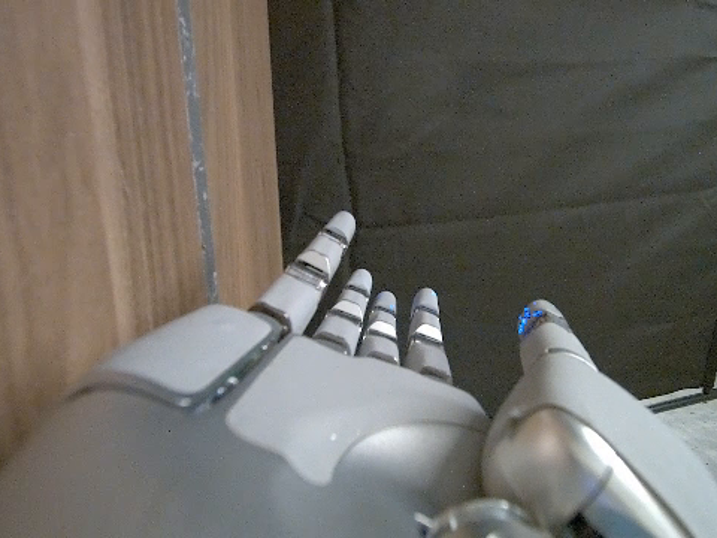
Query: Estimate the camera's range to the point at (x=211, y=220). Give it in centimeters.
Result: ~23 cm
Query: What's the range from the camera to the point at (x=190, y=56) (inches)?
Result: ~8 in
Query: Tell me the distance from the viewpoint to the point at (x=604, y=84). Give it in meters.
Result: ~0.47 m
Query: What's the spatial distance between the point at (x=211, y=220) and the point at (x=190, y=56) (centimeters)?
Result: ~9 cm
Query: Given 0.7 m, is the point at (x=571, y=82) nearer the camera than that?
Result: yes
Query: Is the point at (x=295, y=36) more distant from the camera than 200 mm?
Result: yes
